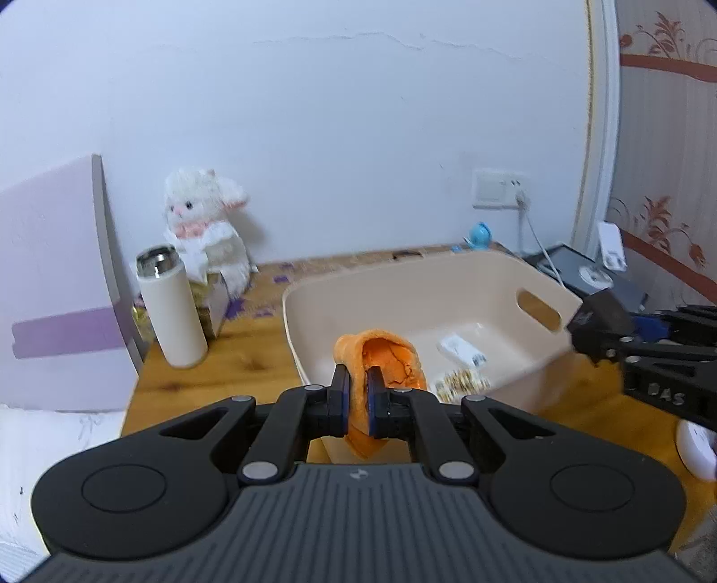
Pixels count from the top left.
(1) what depth is point (x=416, y=537) at
No need to be exact. Don't use digits.
Solution: Forty-two millimetres
(2) What's the z-distance of the orange toy at (x=381, y=358) from the camera? No need to be exact. Don't use digits.
Solution: One hundred fifty-two millimetres
(3) Where along the depth axis is the desk at (x=215, y=358), counting from the camera? No need to be exact. Don't use digits.
Solution: Four hundred nineteen millimetres
(4) depth from camera for the beige bin at (x=493, y=278)
No need to be exact. Don't use digits.
Solution: Four hundred thirty-two millimetres
(5) Work out how far point (x=258, y=389) is from the orange toy at (x=381, y=358). No need to be exact. Don't use digits.
Solution: Two hundred seventy-one millimetres
(6) How far is point (x=435, y=241) from where the picture was taken? No need to be exact. Don't use digits.
Solution: Seven hundred fifty-five millimetres
(7) Camera distance of point (x=363, y=371)? No need to be exact. Don't use digits.
Solution: One hundred thirty-nine millimetres
(8) Depth to point (x=390, y=318), please. No need to be exact. Don't use digits.
Solution: Four hundred nineteen millimetres
